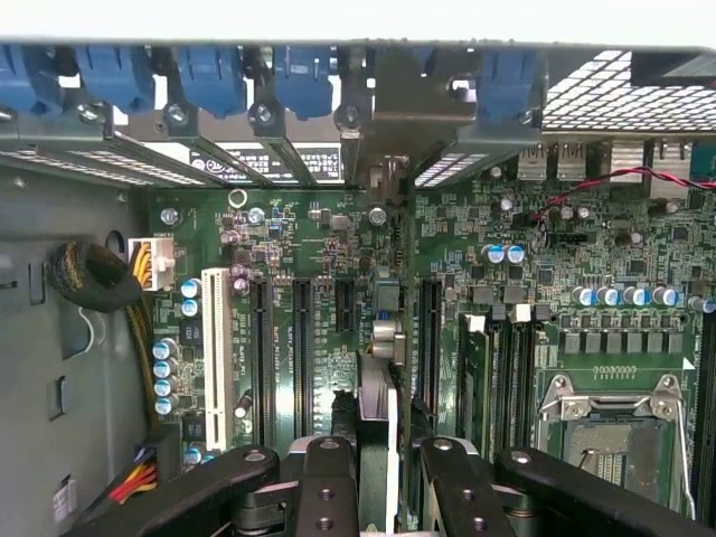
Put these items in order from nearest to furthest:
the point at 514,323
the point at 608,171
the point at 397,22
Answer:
the point at 397,22 < the point at 608,171 < the point at 514,323

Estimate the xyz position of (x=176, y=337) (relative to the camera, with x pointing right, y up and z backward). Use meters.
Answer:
(-0.089, -0.031, -0.215)

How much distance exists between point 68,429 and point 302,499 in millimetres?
129

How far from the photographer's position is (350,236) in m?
0.214

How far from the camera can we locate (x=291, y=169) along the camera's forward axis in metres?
0.163

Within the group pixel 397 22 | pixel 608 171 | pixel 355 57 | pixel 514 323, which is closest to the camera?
pixel 397 22

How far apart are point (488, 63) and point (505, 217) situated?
133 millimetres

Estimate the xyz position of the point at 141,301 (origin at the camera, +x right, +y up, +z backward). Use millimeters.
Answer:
(-101, -13, -205)

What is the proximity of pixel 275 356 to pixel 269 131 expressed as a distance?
0.137 m

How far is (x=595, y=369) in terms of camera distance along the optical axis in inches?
8.66

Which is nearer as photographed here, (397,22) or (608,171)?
(397,22)

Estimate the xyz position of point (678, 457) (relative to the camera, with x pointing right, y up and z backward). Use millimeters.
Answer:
(165, -94, -223)

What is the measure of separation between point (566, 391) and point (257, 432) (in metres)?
0.156

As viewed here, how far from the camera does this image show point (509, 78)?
0.293 feet

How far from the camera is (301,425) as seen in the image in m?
0.220

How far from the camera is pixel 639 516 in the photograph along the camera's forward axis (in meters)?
0.078

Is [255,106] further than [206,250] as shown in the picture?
No

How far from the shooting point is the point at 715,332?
0.216 metres

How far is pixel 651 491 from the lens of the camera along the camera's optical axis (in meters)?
0.224

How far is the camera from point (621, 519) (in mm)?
78

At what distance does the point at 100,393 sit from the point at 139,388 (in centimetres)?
3.0

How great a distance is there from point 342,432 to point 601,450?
169 millimetres
